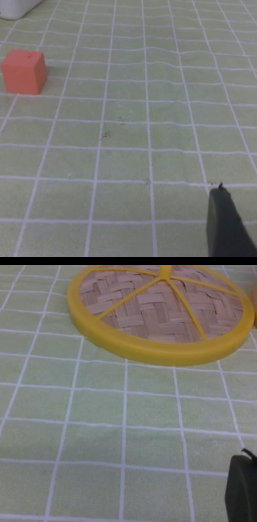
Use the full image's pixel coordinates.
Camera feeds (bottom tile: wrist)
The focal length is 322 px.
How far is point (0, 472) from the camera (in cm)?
22.2
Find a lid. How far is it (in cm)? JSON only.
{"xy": [161, 314], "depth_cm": 34.2}
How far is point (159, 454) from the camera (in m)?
0.245
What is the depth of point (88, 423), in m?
0.259
